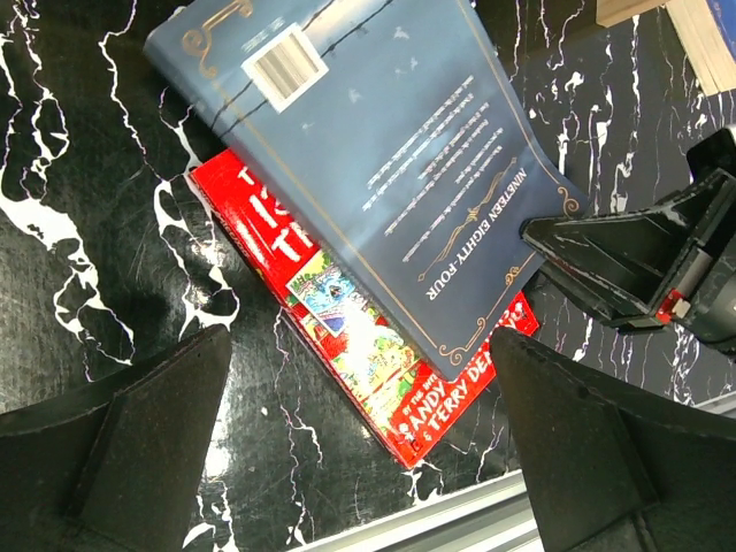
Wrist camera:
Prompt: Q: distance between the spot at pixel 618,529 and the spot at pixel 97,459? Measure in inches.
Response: roughly 3.6 inches

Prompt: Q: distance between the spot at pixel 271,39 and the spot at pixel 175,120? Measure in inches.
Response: roughly 2.2 inches

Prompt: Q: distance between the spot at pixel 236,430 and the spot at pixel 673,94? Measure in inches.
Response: roughly 17.6 inches

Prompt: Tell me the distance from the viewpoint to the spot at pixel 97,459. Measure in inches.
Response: Estimated at 3.0 inches.

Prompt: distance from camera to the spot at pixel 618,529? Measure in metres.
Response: Close to 0.078 metres.

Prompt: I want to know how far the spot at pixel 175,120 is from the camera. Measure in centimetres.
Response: I'd estimate 19.7 centimetres.

